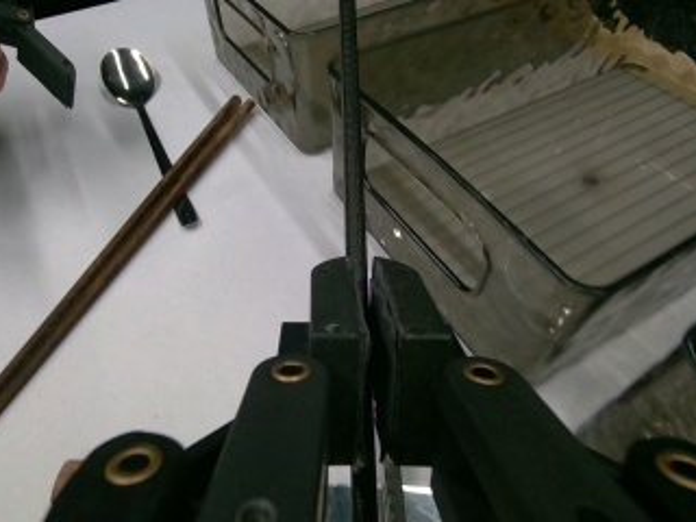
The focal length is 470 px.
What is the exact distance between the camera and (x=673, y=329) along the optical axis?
0.710 feet

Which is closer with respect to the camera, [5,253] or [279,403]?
[279,403]

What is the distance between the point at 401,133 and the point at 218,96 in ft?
0.655

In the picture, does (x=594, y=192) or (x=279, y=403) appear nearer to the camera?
(x=279, y=403)

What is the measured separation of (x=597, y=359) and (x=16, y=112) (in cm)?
39.5

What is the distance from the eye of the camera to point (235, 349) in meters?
0.209

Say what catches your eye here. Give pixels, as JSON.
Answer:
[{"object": "black chopstick", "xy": [351, 131]}]

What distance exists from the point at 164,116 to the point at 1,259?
14.1cm

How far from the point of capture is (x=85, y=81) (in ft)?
1.143

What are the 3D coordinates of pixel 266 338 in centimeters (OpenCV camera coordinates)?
(-3.7, 3.5, 21.2)

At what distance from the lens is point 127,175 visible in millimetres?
282

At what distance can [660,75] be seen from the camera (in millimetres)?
337

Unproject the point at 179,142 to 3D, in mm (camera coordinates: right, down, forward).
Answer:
(-110, -78, 301)

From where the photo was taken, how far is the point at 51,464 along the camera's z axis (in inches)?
6.95

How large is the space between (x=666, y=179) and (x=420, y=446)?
274 millimetres

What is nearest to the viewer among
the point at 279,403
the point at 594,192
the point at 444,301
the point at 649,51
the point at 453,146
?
the point at 279,403

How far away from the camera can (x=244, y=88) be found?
0.337 m

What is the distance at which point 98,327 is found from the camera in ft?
0.705
